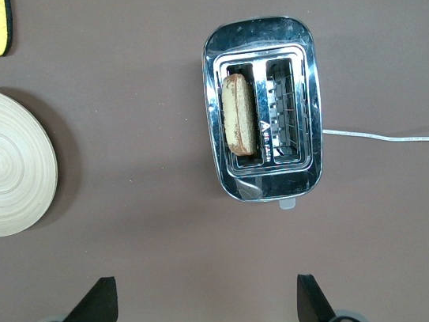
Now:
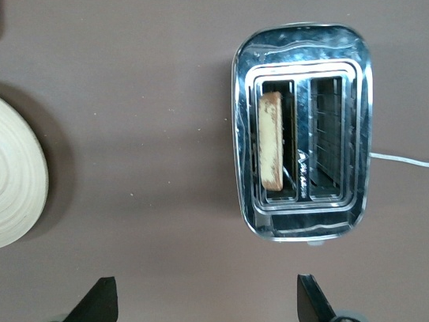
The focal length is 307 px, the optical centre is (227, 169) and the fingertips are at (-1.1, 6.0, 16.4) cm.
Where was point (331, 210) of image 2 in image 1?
[292, 170]
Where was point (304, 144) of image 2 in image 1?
[265, 116]
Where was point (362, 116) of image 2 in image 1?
[311, 90]
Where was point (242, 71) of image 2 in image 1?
[210, 59]
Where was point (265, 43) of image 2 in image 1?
[226, 35]
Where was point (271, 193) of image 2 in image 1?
[242, 161]
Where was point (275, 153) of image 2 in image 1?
[236, 120]
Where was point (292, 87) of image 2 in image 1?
[251, 69]
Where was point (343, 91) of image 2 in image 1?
[294, 70]
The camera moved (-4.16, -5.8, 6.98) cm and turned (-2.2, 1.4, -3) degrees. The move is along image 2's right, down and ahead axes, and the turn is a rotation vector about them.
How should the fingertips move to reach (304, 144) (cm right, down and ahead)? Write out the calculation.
Same point in image 1: (265, 116)
Lens distortion: small
With the camera's turn undone = (265, 116) rotated by (2.2, -1.4, 3) degrees = (261, 106)
Parallax in x = 261 - 304 = -43 px
Pixels from centre = 261 - 227 = 34 px
Depth = (focal length × move right - pixels from centre × move ahead) / parallax = (307 × (-4.16) - 34 × 6.98) / (-43) = (-1277.12 - 237.32) / (-43) = -1514.44 / (-43) = 35.2 cm
Right of the camera = (x - centre x) × depth / focal length = (304 - 227) × 35.2 / 307 = 8.8 cm
Down from the camera = (y - centre y) × depth / focal length = (144 - 169) × 35.2 / 307 = -2.9 cm
Offset = (right, down, depth) - fingertips = (8.8, -2.9, 35.2) - (-1.1, 6.0, 16.4) = (9.9, -8.9, 18.8) cm
Would closing now pinch that exact spot? no
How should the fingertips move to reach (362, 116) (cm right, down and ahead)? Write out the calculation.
Same point in image 1: (311, 90)
Lens distortion: small
With the camera's turn undone = (311, 90) rotated by (2.2, -1.4, 3) degrees = (308, 82)
Parallax in x = 308 - 362 = -54 px
Pixels from centre = 308 - 227 = 81 px
Depth = (focal length × move right - pixels from centre × move ahead) / parallax = (307 × (-4.16) - 81 × 6.98) / (-54) = (-1277.12 - 565.38) / (-54) = -1842.5 / (-54) = 34.1 cm
Right of the camera = (x - centre x) × depth / focal length = (362 - 227) × 34.1 / 307 = 15.0 cm
Down from the camera = (y - centre y) × depth / focal length = (116 - 169) × 34.1 / 307 = -5.9 cm
Offset = (right, down, depth) - fingertips = (15.0, -5.9, 34.1) - (-1.1, 6.0, 16.4) = (16.1, -11.9, 17.7) cm
Would closing now pinch that exact spot? no
